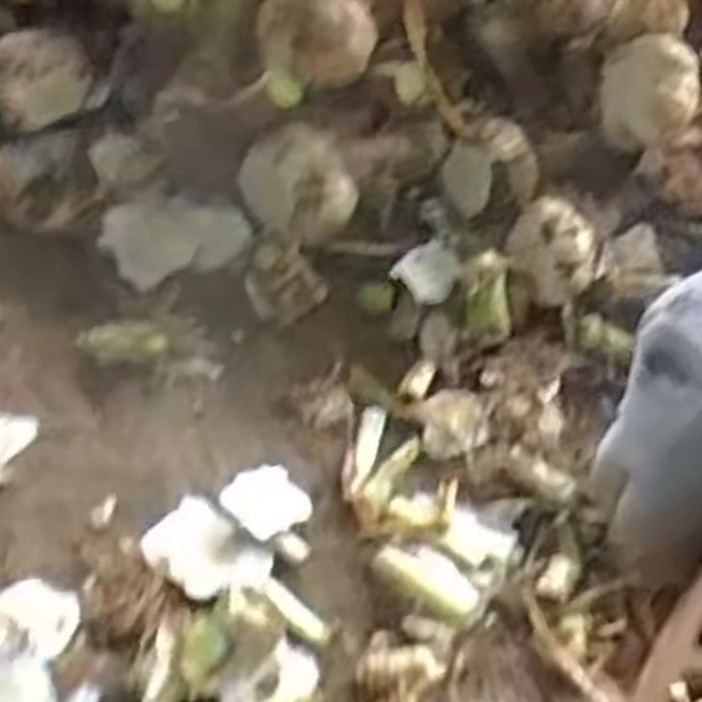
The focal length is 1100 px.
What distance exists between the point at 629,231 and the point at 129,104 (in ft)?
0.82

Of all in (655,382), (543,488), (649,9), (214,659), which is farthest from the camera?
(649,9)

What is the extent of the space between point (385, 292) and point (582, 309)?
90mm

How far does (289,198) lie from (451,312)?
0.286ft

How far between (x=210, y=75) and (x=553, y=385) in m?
0.21

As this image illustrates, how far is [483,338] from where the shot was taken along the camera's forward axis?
0.48 metres

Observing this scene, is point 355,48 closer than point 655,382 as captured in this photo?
No

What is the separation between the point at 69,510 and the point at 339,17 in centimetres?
23.6

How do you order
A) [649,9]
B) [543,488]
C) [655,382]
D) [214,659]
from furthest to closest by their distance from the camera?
[649,9]
[543,488]
[214,659]
[655,382]

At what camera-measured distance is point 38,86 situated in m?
0.52

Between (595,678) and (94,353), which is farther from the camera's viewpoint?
(94,353)

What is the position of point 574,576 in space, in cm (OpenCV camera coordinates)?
(8.9, 8.9, 43.8)

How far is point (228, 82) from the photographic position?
0.49 metres

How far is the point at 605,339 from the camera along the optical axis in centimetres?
49.2

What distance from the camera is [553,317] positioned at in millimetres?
502

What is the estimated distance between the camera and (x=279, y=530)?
0.44 metres

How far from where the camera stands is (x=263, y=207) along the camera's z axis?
497 mm

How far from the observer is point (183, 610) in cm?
41.8

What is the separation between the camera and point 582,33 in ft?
1.69

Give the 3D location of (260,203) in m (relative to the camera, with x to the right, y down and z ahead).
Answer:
(-0.041, -0.067, 0.500)

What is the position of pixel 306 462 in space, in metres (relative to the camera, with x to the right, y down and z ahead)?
(-0.019, 0.047, 0.466)

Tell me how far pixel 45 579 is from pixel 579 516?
0.696 ft

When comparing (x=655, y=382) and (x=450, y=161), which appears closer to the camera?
(x=655, y=382)
